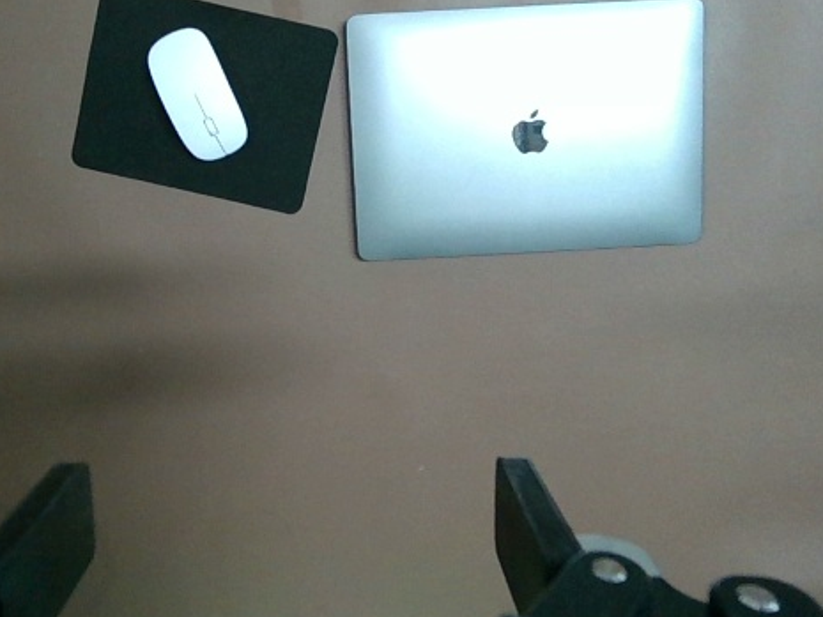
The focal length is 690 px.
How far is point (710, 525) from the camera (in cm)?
63.2
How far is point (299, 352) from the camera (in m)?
0.62
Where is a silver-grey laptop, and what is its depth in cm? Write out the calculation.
Position in the image: (540, 128)
Edges: (353, 138), (701, 120)
Apparent size = sqrt((701 - 353)^2 + (138 - 120)^2) = 348 px
Physical size ≈ 29.8 cm
Distance = focal length * physical size / apparent size = 690 * 29.8 / 348 = 59.1 cm
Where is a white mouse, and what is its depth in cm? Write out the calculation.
Position in the image: (186, 71)
Edges: (170, 35), (224, 156)
Apparent size = sqrt((224 - 170)^2 + (156 - 35)^2) = 133 px
Physical size ≈ 11.0 cm
Distance = focal length * physical size / apparent size = 690 * 11.0 / 133 = 57.1 cm
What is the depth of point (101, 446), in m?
0.63
